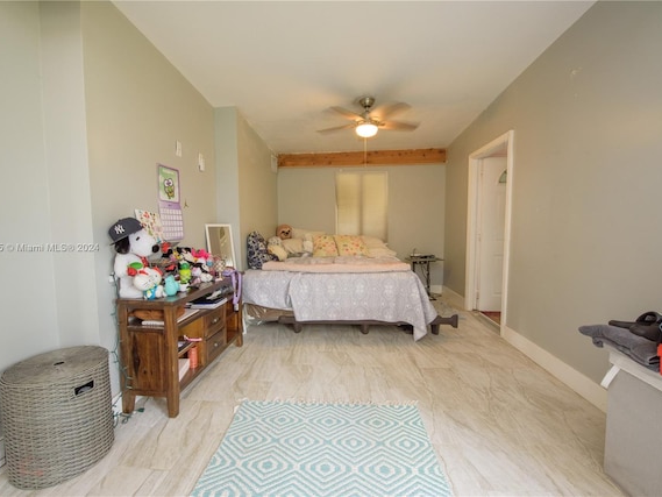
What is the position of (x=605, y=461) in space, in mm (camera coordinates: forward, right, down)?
(1266, 1218, 949)

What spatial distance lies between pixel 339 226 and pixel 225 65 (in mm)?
3221

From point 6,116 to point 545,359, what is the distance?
143 inches

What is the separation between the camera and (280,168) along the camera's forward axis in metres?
4.95

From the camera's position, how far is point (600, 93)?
1.69 meters

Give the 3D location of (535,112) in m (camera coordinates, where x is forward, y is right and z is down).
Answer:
(2.27, 1.64, -1.10)

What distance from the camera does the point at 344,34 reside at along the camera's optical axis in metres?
1.86

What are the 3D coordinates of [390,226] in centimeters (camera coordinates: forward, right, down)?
(499, 105, -40)

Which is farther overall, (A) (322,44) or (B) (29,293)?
(A) (322,44)

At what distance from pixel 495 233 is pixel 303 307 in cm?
264

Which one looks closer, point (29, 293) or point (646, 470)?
point (646, 470)

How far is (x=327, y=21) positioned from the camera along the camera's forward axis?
1739 mm

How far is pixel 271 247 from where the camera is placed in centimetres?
340

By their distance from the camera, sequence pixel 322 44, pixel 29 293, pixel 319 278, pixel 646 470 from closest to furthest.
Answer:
pixel 646 470, pixel 29 293, pixel 322 44, pixel 319 278

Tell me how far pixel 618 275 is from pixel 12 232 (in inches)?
125

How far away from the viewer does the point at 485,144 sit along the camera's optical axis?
315 centimetres

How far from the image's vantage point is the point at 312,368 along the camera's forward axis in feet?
7.21

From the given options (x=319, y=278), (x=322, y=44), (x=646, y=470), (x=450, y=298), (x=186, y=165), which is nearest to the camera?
(x=646, y=470)

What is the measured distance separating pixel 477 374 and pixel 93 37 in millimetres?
3255

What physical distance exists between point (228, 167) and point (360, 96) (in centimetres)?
154

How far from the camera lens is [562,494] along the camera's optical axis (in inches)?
46.5

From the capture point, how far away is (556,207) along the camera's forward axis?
6.75 ft

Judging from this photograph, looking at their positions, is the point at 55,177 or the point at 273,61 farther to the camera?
the point at 273,61
